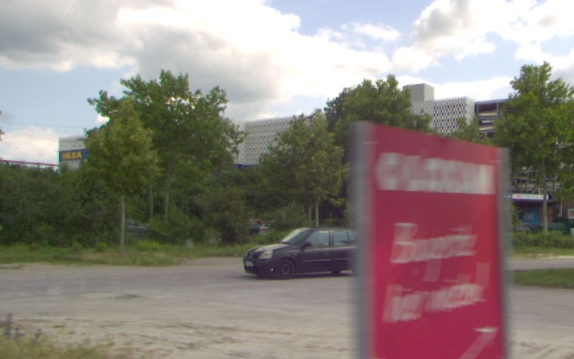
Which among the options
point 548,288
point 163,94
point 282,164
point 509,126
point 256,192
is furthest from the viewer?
point 256,192

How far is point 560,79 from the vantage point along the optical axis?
4696cm

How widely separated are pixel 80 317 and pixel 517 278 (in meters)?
8.07

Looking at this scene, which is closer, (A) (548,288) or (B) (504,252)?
(B) (504,252)

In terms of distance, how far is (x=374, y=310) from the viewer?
1038 cm

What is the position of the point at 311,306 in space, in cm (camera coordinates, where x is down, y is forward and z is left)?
(223, 1098, -48)

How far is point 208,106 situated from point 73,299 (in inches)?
1178

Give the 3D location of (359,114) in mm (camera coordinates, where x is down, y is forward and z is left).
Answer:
(-4264, 40843, -4987)

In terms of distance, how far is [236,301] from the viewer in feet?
38.4

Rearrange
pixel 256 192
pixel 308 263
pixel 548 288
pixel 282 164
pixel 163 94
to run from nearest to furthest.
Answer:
pixel 548 288, pixel 308 263, pixel 163 94, pixel 282 164, pixel 256 192

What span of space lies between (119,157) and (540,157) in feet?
107

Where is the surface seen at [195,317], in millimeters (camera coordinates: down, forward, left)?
(2008, 9319, 1360)

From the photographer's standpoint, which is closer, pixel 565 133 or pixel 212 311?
pixel 212 311

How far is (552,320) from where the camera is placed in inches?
357

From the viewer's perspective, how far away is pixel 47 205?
1175 inches

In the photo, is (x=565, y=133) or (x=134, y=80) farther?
(x=565, y=133)

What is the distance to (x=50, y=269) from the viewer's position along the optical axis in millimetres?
18933

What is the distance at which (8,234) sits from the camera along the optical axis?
2944cm

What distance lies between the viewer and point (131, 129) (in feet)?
77.7

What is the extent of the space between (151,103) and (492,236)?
35688mm

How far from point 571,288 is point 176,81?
101 ft

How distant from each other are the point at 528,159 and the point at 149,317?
42633 mm

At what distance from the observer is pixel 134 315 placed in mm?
9609
